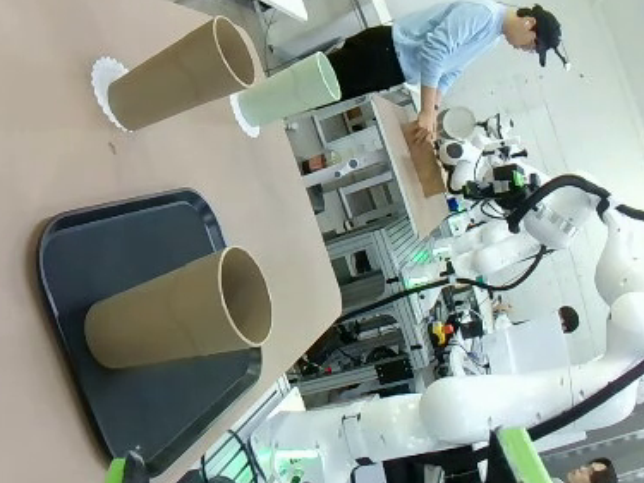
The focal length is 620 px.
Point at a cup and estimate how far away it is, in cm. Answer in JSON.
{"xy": [205, 308], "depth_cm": 48.8}
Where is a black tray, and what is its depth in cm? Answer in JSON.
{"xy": [107, 248], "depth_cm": 61.9}
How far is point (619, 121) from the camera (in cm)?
494.2
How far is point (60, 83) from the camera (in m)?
0.614
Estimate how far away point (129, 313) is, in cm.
52.9
